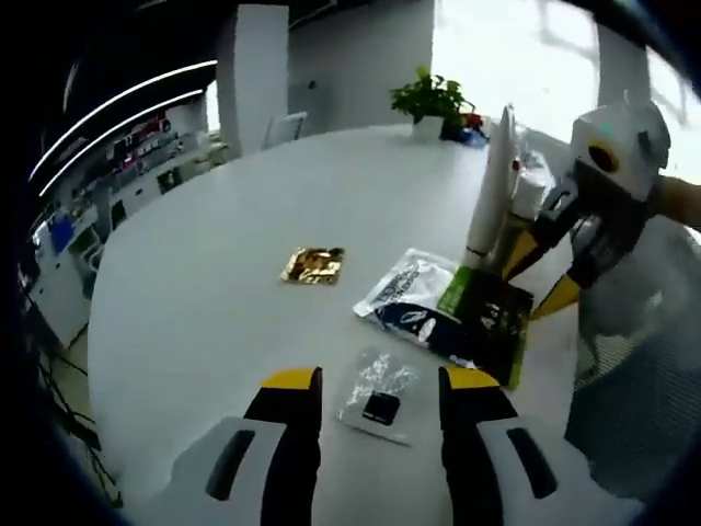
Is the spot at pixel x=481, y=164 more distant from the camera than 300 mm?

Yes

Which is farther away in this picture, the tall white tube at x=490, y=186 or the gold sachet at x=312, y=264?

gold sachet

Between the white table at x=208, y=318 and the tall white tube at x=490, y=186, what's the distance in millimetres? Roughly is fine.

307

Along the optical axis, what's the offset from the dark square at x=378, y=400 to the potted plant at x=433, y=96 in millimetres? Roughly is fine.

657

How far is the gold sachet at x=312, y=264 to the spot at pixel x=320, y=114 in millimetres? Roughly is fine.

3090

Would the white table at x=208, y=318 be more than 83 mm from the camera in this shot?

Yes

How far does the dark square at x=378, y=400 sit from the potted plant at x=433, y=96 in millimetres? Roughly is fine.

1119

